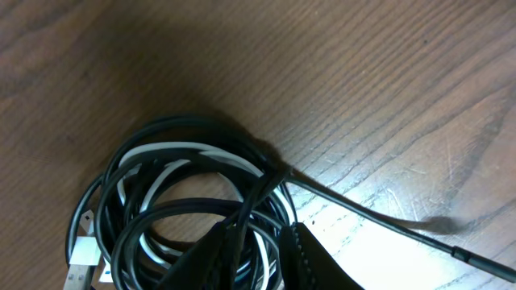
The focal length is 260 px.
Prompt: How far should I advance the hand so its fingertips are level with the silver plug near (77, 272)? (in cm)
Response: About 2.5 centimetres.

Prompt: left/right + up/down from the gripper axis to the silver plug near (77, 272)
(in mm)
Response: It's 99 millimetres to the left and 53 millimetres down in the gripper's frame.

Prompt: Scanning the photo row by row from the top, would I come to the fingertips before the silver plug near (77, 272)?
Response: Yes.

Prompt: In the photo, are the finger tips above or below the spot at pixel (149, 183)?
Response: The finger tips appear below the spot at pixel (149, 183) in the photo.

